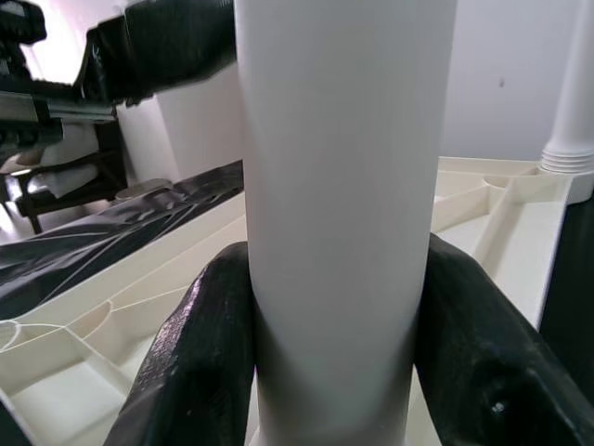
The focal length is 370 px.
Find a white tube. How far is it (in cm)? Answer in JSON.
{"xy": [343, 78], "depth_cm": 5.6}
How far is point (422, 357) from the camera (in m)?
0.072
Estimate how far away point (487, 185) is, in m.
0.387
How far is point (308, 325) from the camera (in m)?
0.065
